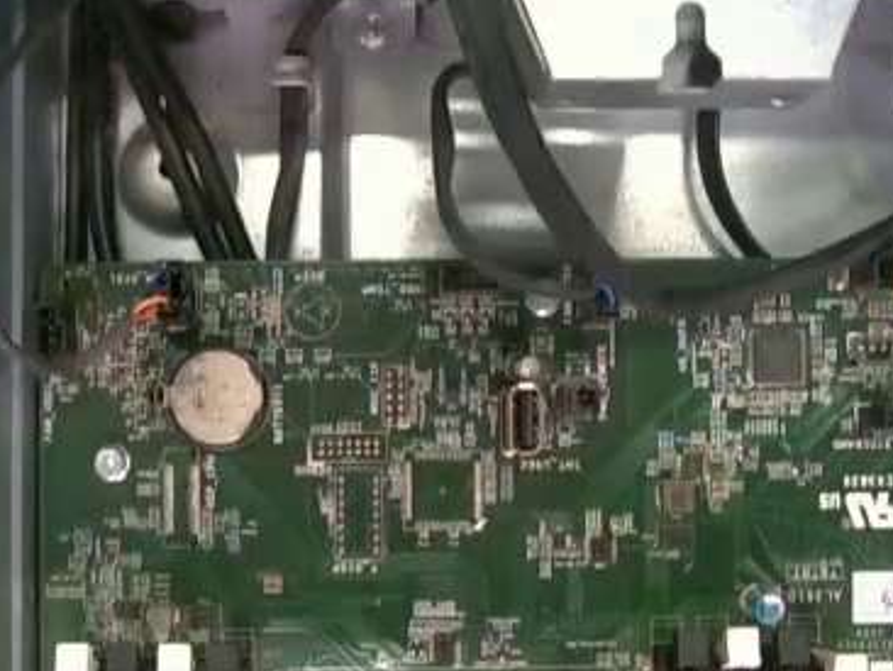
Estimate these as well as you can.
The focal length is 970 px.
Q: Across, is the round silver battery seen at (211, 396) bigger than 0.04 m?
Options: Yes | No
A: No
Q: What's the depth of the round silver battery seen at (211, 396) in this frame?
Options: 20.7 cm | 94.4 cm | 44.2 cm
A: 20.7 cm
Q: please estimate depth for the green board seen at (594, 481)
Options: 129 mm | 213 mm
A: 213 mm
